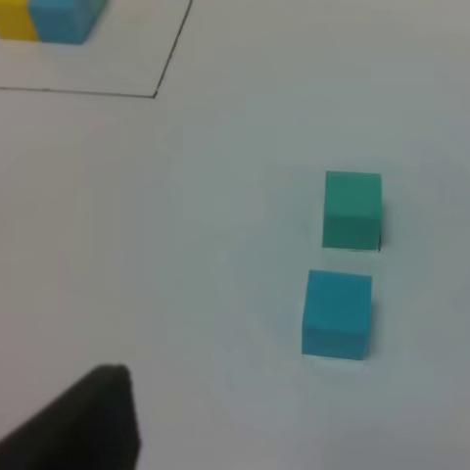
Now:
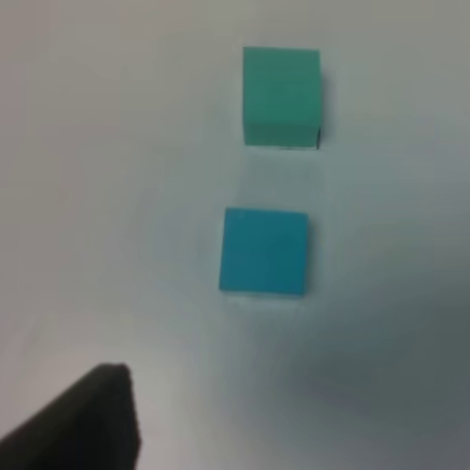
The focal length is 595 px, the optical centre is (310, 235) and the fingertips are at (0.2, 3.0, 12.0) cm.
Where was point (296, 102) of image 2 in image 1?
[363, 205]
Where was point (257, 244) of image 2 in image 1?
[332, 295]
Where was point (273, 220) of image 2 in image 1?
[345, 280]
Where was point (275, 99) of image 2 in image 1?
[348, 203]
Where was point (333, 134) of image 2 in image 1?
[392, 242]
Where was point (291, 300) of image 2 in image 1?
[358, 360]
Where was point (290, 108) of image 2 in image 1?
[359, 209]
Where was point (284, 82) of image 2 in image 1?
[355, 193]
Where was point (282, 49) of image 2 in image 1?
[353, 174]
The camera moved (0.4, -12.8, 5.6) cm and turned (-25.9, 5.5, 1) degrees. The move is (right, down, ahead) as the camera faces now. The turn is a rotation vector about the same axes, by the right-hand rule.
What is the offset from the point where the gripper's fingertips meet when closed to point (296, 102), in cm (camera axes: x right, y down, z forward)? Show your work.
In image 1: (363, 205)
Lens distortion: small
Corrected for the turn = (363, 205) rotated by (25.9, -5.5, -1) degrees = (305, -92)
Disparity in y = -92 - 102 = -194 px
Pixels from centre = -92 - 235 = -327 px
Depth = (focal length * move down - pixels from centre * move ahead) / disparity = (595 * (-12.8) - (-327) * 5.6) / (-194) = (-7616 - (-1831.2)) / (-194) = -5784.8 / (-194) = 29.8 cm
Right of the camera = (x - centre x) * depth / focal length = (296 - 310) * 29.8 / 595 = -0.7 cm
Down from the camera = (y - centre y) * depth / focal length = (102 - 235) * 29.8 / 595 = -6.7 cm
From the fingertips = (right, down, depth) - fingertips = (-0.7, -6.7, 29.8) - (0.2, 3.0, 12.0) = (-0.9, -9.7, 17.8) cm
Between the fingers? no
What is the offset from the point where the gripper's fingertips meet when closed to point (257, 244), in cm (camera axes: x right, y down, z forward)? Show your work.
In image 1: (332, 295)
Lens distortion: small
Corrected for the turn = (332, 295) rotated by (25.9, -5.5, -1) degrees = (272, 17)
Disparity in y = 17 - 244 = -227 px
Pixels from centre = 17 - 235 = -218 px
Depth = (focal length * move down - pixels from centre * move ahead) / disparity = (595 * (-12.8) - (-218) * 5.6) / (-227) = (-7616 - (-1220.8)) / (-227) = -6395.2 / (-227) = 28.2 cm
Right of the camera = (x - centre x) * depth / focal length = (257 - 310) * 28.2 / 595 = -2.5 cm
Down from the camera = (y - centre y) * depth / focal length = (244 - 235) * 28.2 / 595 = 0.4 cm
From the fingertips = (right, down, depth) - fingertips = (-2.5, 0.4, 28.2) - (0.2, 3.0, 12.0) = (-2.7, -2.6, 16.2) cm
Between the fingers? no
